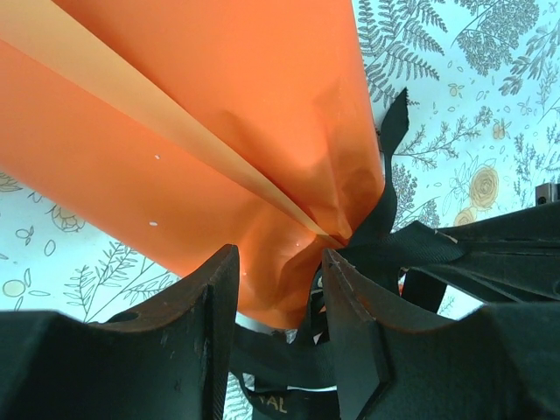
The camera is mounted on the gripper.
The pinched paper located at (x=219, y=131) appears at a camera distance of 15.9 centimetres.
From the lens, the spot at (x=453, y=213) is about 29.5 centimetres away.
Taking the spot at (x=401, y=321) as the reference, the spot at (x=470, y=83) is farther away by 21.6 centimetres.
